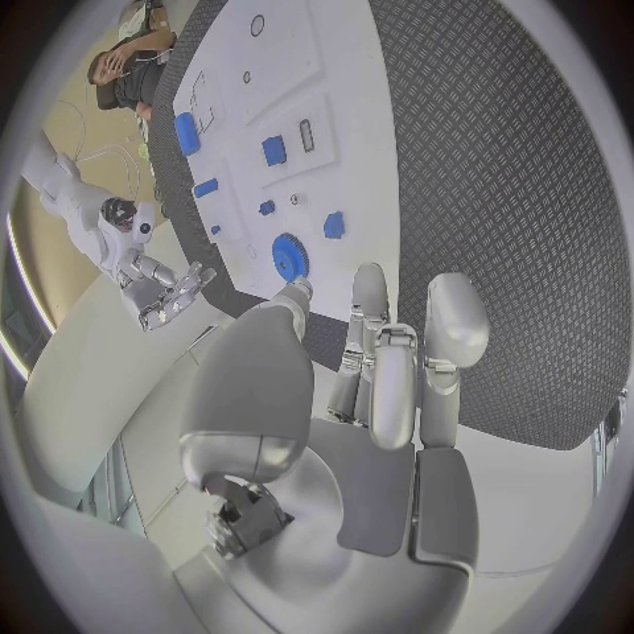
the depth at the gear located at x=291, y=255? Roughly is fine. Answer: I'd estimate 21 centimetres.
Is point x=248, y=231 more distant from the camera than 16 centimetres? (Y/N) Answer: Y
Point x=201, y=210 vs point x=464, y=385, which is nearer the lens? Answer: That would be point x=464, y=385.
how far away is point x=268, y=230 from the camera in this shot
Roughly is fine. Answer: Depth: 23 centimetres.
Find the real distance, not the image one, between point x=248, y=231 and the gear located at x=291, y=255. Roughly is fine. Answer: Around 10 centimetres, point to point.
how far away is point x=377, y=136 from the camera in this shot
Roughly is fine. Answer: About 11 centimetres.
